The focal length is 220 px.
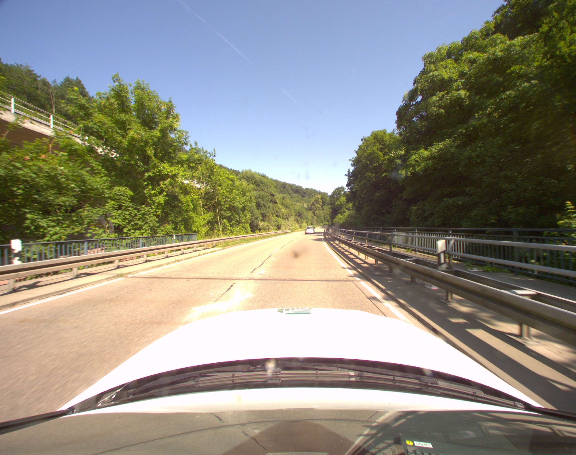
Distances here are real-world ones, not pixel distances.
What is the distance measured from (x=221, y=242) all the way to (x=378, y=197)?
1911 cm

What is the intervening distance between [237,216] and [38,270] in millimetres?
20657

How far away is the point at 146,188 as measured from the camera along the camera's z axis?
12.4m

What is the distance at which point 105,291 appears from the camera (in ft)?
16.8

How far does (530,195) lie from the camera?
10.5m

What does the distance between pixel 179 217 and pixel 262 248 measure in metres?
6.50

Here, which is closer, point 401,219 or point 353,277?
point 353,277

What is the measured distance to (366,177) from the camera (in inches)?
1078

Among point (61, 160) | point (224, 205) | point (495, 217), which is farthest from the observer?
point (224, 205)

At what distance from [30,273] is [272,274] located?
227 inches

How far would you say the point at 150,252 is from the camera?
8690mm

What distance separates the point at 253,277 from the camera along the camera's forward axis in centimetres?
648

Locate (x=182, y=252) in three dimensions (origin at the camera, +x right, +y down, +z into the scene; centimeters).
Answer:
(-584, 140, 1151)

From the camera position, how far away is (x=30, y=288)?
5066 millimetres

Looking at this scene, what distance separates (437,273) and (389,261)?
2.11 metres

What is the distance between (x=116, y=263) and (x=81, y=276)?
144 centimetres

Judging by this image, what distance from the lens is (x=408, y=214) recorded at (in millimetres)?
20270

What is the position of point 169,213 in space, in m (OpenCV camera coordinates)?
(-7.91, -0.81, 13.96)

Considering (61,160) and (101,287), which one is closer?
(101,287)

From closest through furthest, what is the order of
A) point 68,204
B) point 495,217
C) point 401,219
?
point 68,204 → point 495,217 → point 401,219

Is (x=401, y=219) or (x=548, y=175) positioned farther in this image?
(x=401, y=219)

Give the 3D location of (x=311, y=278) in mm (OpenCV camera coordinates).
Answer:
(584, 1517, 6407)

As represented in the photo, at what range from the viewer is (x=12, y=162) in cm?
685
